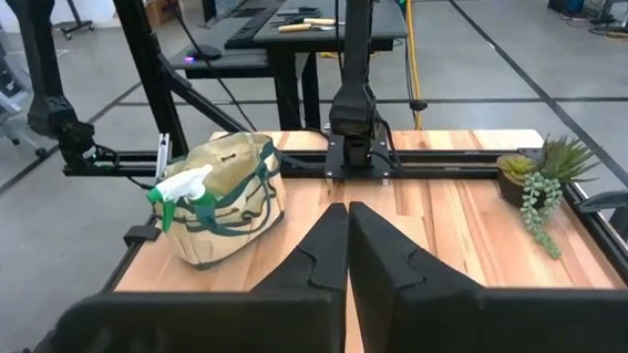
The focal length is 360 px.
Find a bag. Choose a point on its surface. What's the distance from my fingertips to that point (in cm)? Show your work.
Where the fingertips would meet: pixel (348, 217), depth ≈ 10.9 cm
Bag: pixel (214, 227), depth ≈ 46.3 cm
Ahead = object depth - fingertip depth = 46.3 - 10.9 = 35.4 cm
Right of the fingertips ≈ -13.9 cm
Down from the fingertips ≈ 7.4 cm
Straight-line distance = sqrt(ahead^2 + right^2 + down^2) = sqrt(35.4^2 + (-13.9)^2 + 7.4^2) = 38.7 cm
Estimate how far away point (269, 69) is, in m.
1.141
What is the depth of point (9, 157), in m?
2.567
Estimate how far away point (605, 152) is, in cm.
215.6
